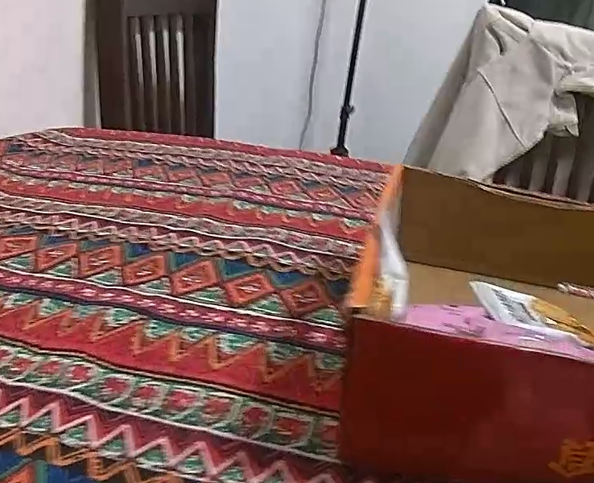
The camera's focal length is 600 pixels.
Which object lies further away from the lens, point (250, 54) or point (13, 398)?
point (250, 54)
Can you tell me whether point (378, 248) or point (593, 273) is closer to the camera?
point (378, 248)
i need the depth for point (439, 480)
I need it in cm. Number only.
22.2
